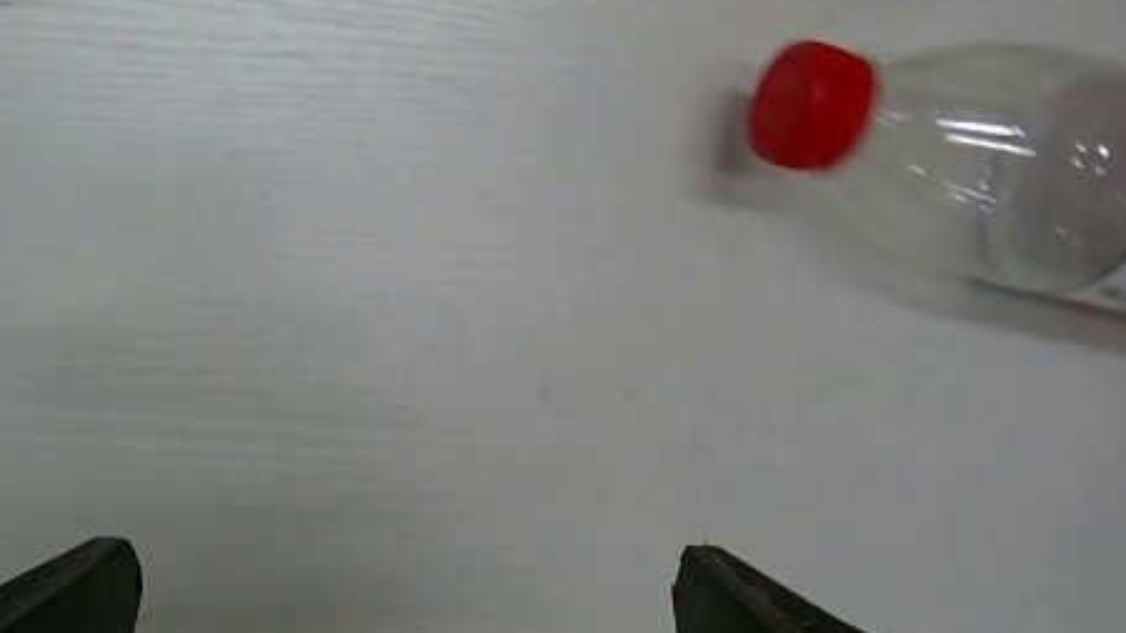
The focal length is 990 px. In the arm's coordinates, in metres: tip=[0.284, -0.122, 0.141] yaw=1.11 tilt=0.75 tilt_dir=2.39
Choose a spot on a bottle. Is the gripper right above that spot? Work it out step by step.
Bottle: pixel (1019, 168)
Where the gripper would land: (300, 436)
Offset right in the picture ≈ 0.225 m
Offset up in the picture ≈ 0.078 m
Picture right, in the arm's axes = (cos(yaw), sin(yaw)) = (cos(1.11), sin(1.11)) = (0.445, 0.896)
Picture up, in the arm's axes = (-sin(yaw), cos(yaw)) = (-0.896, 0.445)
Move = offset right × picture right + offset up × picture up = 0.225 × (0.445, 0.896) + 0.078 × (-0.896, 0.445) = (0.030, 0.236) m
New position = tip + move = (0.284, -0.122) + (0.030, 0.236) = (0.314, 0.114) m
Distance to move = √(0.030² + 0.236²) = 0.238 m
Lined up (within 0.02 m)? 0.238 ≥ 0.02, so no
